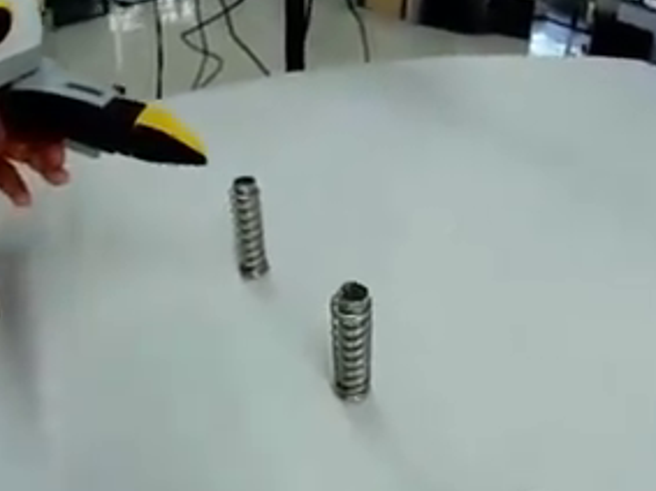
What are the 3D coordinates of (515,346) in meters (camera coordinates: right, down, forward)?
(0.094, 0.049, 0.229)

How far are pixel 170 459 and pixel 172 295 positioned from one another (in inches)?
4.20

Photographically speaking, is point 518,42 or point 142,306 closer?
point 142,306

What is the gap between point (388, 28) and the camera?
13.003 ft

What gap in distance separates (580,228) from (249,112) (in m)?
0.344

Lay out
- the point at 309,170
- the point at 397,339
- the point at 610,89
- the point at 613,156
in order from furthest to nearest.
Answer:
the point at 610,89 → the point at 613,156 → the point at 309,170 → the point at 397,339

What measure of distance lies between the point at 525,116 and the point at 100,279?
0.456 meters

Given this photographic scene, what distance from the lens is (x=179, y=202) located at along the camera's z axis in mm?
352

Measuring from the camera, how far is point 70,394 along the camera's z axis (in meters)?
0.209

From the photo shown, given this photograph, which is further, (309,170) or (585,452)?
(309,170)

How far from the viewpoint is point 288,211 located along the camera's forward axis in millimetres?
334

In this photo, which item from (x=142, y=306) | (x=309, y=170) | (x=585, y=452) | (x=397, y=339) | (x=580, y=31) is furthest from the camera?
(x=580, y=31)

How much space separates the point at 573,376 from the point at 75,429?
9.39 inches

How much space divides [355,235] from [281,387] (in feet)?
0.414

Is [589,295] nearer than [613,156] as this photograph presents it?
Yes

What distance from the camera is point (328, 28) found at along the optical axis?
12.071ft

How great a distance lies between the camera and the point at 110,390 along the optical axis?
0.212 meters

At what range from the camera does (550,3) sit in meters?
4.083

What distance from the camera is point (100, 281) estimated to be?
28.0cm

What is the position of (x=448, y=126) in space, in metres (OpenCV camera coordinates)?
(0.117, -0.122, 0.472)

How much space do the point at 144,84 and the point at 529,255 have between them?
2.507 metres

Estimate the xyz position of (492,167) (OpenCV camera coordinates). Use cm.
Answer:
(13.7, -6.8, 39.6)

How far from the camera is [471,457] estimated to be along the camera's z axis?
179 millimetres
